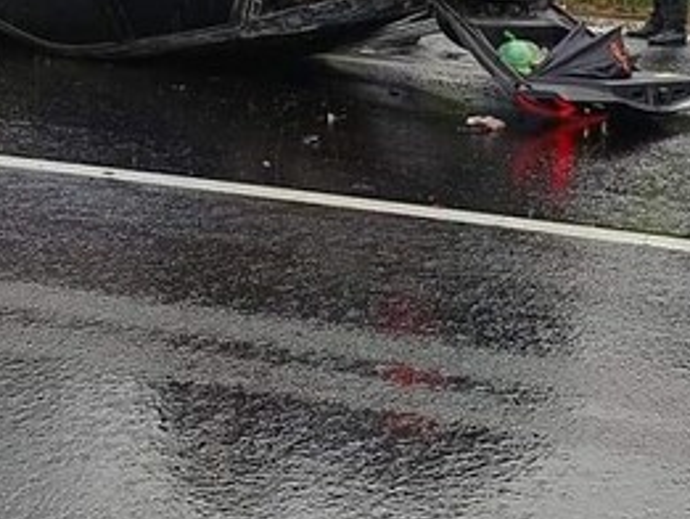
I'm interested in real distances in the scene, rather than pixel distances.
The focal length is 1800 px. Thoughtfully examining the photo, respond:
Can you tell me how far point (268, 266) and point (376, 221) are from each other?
0.68 m

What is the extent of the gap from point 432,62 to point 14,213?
147 inches

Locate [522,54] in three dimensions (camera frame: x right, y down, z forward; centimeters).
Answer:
(78, -91, 796)

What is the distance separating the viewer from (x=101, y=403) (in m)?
4.26

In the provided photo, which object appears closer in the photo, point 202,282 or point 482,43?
point 202,282

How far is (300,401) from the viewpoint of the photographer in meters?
4.33

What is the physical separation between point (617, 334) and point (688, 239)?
3.62 feet

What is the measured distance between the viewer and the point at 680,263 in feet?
18.5

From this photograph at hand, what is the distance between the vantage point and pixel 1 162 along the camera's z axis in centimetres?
677

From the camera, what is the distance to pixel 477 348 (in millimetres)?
4766

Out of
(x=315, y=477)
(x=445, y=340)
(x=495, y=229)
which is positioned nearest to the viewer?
(x=315, y=477)

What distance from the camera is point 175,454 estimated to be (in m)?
3.99

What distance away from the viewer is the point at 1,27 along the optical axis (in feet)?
30.2

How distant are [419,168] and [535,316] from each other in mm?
1917

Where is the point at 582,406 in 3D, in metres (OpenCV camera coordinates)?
(0.57, 0.35, 4.38)

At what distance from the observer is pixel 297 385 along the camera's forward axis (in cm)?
444

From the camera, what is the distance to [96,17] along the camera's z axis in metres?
8.68

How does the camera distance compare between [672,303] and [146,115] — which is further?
[146,115]

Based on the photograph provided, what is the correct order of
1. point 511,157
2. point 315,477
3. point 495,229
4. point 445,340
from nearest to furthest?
point 315,477
point 445,340
point 495,229
point 511,157

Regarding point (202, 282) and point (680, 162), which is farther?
point (680, 162)

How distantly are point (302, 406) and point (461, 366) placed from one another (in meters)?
0.51

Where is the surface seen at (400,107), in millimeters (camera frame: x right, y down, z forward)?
(250, -687, 8116)

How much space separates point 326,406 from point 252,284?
1042mm
